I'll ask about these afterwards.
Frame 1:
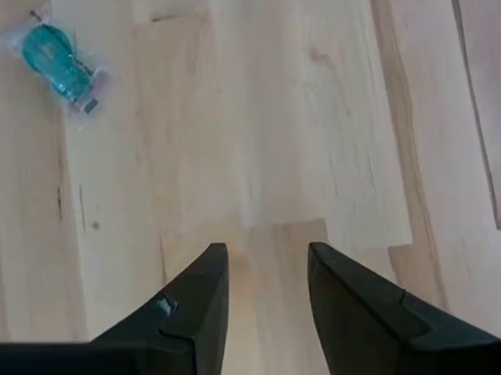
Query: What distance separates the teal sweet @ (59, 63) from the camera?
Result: Approximately 0.207 meters.
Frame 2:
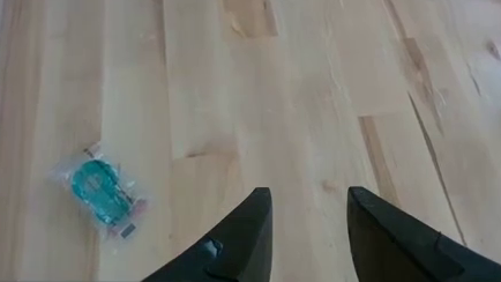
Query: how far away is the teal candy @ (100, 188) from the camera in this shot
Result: Approximately 0.235 meters.
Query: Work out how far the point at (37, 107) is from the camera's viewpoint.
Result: Approximately 0.273 meters.
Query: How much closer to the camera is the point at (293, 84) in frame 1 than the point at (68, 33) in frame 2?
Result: 0.086 meters.
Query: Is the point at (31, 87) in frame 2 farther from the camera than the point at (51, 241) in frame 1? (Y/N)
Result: Y.
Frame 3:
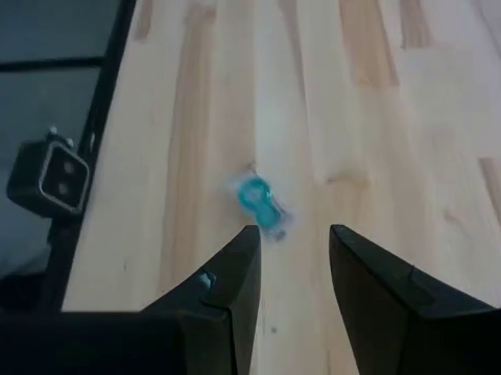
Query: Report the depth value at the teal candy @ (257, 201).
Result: Approximately 0.255 meters.
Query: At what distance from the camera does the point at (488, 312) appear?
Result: Approximately 0.041 meters.
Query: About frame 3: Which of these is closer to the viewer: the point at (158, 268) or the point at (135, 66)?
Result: The point at (158, 268).
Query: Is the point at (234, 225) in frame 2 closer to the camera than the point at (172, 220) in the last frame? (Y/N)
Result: Y.
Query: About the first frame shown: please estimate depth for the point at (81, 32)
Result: Approximately 0.220 meters.
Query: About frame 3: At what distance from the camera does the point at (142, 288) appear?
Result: Approximately 0.249 meters.
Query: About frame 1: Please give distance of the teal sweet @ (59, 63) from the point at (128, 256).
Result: Approximately 0.110 meters.
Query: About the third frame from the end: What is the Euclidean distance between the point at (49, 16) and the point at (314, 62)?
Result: Approximately 0.151 meters.
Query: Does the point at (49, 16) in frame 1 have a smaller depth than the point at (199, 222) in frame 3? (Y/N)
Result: Y.
